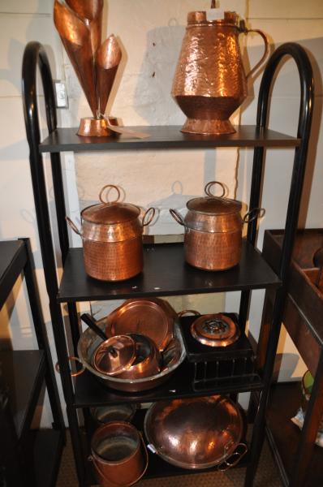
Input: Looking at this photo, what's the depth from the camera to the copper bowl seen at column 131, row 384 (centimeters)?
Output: 163.1 centimeters
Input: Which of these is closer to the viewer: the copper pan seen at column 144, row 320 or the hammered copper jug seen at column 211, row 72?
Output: The hammered copper jug
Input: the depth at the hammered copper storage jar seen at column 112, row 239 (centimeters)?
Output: 143.8 centimeters
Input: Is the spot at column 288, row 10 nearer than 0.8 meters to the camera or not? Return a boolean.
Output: False
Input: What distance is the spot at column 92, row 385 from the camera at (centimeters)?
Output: 169.3 centimeters
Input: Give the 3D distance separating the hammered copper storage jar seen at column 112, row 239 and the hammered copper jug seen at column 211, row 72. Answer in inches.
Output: 20.0 inches
